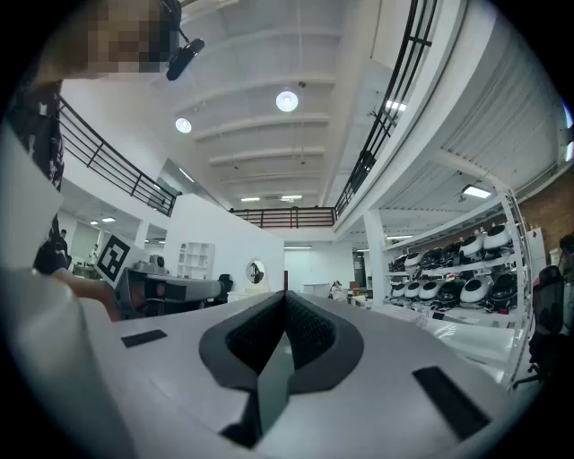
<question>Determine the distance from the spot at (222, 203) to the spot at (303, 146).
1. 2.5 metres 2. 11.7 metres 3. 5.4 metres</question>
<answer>3</answer>
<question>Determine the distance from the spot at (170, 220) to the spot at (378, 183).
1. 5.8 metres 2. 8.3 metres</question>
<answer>1</answer>
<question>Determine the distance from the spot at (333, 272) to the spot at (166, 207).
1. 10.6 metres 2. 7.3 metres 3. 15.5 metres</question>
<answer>2</answer>
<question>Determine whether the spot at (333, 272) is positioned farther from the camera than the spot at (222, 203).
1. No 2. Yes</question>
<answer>1</answer>
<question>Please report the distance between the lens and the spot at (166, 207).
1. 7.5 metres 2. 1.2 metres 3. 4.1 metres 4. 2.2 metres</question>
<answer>3</answer>
